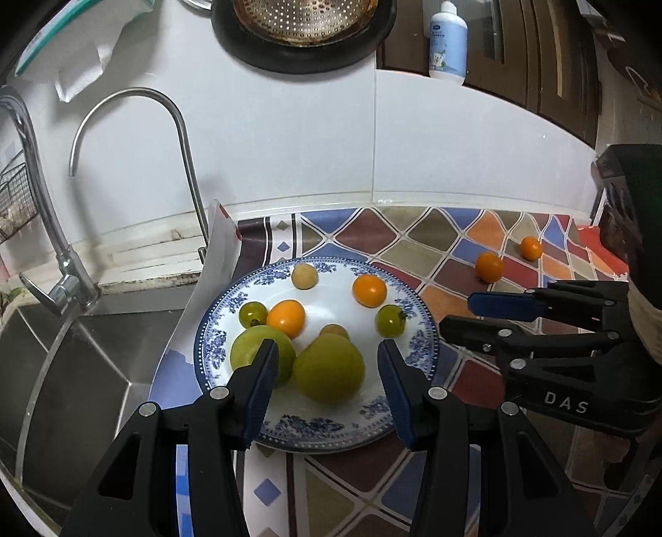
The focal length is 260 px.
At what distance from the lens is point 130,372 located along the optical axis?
0.809ft

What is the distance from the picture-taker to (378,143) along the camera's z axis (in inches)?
12.47

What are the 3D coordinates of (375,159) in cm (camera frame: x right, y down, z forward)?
(6.8, -17.4, 33.2)

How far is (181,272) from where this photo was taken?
32.8 centimetres

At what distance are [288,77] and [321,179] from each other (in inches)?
6.15

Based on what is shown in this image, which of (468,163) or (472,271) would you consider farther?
(468,163)

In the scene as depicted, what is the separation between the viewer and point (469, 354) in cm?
20.5

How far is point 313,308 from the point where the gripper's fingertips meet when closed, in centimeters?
12.5

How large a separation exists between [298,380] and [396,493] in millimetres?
106

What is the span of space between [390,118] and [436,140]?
83 mm

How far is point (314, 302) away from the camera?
26.1 cm

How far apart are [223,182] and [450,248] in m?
0.347

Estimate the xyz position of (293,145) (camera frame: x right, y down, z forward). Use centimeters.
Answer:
(-4.7, -18.2, 30.6)

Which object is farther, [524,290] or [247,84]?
[524,290]

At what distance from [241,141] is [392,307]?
0.282 meters

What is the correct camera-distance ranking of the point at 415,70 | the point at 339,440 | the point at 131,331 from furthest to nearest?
1. the point at 415,70
2. the point at 131,331
3. the point at 339,440

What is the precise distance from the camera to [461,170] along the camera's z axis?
35.0 centimetres

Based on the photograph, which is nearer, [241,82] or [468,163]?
[241,82]

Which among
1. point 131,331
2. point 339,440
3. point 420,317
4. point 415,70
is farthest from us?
point 415,70

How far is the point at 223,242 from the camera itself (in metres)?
0.290

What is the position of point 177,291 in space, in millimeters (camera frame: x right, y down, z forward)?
(-213, 15, 313)

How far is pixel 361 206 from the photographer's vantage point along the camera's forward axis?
1.156 feet

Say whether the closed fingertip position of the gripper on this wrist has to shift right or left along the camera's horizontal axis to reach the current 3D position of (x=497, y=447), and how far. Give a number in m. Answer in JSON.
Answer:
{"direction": "right", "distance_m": 0.050}

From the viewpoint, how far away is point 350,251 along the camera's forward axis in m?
0.344

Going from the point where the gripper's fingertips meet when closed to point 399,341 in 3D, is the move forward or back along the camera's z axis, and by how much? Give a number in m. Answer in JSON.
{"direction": "forward", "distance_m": 0.086}

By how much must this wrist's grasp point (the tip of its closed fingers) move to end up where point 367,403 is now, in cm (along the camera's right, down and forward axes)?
(2.9, 5.6, 3.9)

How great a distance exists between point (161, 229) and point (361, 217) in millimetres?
313
